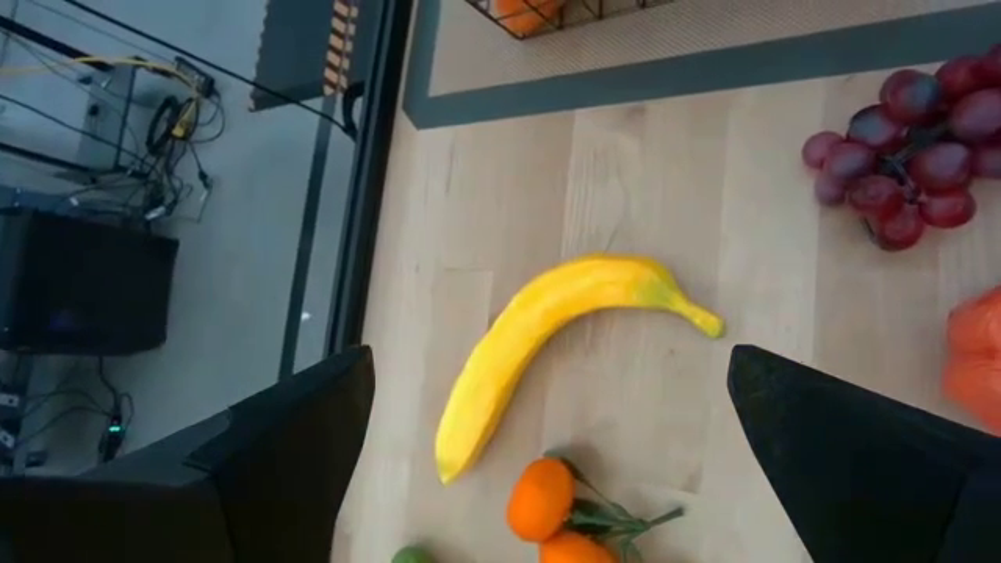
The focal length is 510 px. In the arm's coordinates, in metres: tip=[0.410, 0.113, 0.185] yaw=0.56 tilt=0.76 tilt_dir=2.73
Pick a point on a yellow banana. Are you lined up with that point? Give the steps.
Yellow banana: at (541, 333)
Where the gripper would land, going straight down: (691, 398)
Offset right in the image ≈ -0.072 m
Offset up in the image ≈ 0.037 m
Image right, in the arm's axes = (cos(yaw), sin(yaw)) = (cos(0.56), sin(0.56)) = (0.847, 0.531)
Image up, in the arm's axes = (-sin(yaw), cos(yaw)) = (-0.531, 0.847)
Move = offset right * image right + offset up * image up = -0.072 * (0.847, 0.531) + 0.037 * (-0.531, 0.847) = (-0.081, -0.007) m
Target = tip + move = (0.410, 0.113) + (-0.081, -0.007) = (0.329, 0.106) m
Distance to move = sqrt((-0.081)^2 + (-0.007)^2) = 0.081 m
Lined up (within 0.02 m)? 0.081 >= 0.02, so no
